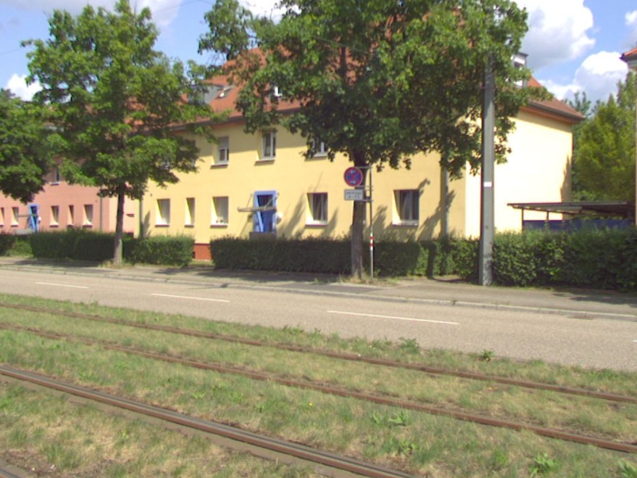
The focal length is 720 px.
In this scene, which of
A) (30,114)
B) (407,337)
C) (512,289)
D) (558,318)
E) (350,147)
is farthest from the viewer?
(30,114)

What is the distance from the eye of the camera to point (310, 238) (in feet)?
102

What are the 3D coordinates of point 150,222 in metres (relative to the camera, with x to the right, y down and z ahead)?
(-9.00, -0.87, 38.35)

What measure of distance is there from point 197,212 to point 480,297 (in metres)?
19.4

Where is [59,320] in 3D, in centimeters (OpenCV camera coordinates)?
(-427, 130, 1181)

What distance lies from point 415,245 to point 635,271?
23.6ft

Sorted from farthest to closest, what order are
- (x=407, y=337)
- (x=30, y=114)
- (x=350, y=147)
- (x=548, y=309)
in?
1. (x=30, y=114)
2. (x=350, y=147)
3. (x=548, y=309)
4. (x=407, y=337)

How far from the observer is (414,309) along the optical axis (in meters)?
17.9

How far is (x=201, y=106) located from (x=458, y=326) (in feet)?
64.5

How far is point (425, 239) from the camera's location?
89.3ft

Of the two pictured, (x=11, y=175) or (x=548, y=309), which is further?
(x=11, y=175)

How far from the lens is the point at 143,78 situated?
29232mm

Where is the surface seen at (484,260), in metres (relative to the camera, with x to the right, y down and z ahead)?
(4.76, 0.61, 21.07)

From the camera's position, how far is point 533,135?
99.9 ft

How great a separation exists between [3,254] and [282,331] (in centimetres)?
3463

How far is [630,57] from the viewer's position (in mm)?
22339

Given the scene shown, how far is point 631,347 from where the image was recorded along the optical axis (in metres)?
10.8

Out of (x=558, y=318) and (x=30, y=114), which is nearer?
(x=558, y=318)

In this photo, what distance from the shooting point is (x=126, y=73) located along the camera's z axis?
2899cm

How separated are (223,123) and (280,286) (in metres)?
9.71

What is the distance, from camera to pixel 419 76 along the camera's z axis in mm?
21245

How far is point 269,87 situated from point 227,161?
12.3 m

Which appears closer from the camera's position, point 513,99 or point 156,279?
point 513,99
